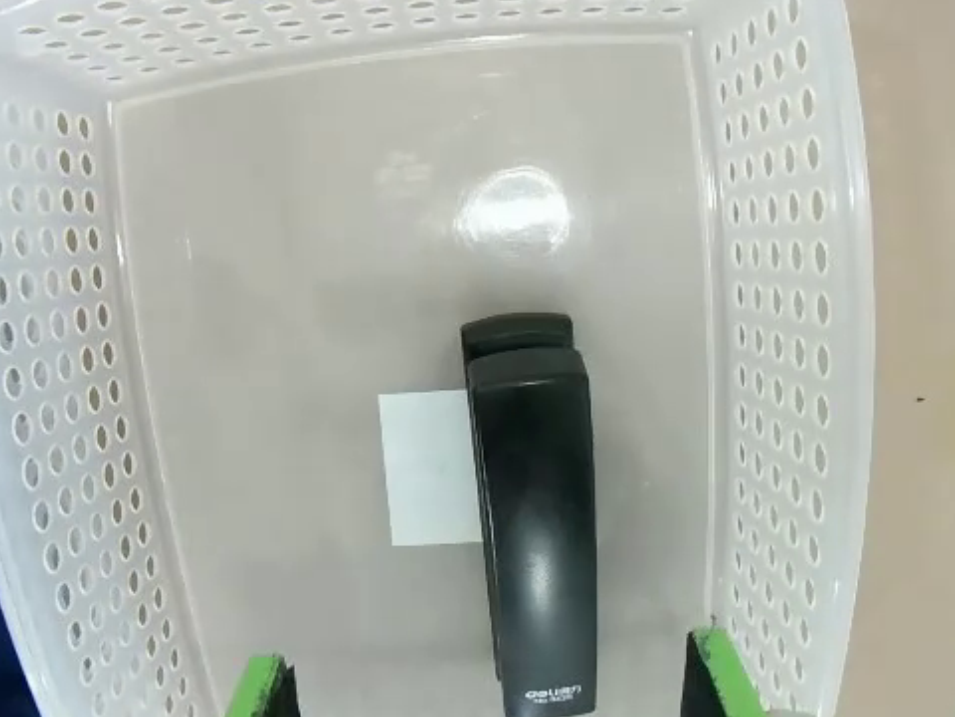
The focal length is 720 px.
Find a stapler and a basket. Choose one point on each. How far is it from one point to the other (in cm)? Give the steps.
Stapler: at (530, 540), depth ≈ 18.4 cm
Basket: at (778, 339), depth ≈ 18.2 cm
Gap in the image plane ≈ 8.8 cm
Depth gap = 18.4 - 18.2 = 0.2 cm
Distance = √(gap in the image plane² + depth gap²) = √(8.8² + 0.2²) = 8.8 cm
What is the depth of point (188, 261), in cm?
22.0
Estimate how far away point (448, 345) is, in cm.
22.6
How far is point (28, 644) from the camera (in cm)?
16.7
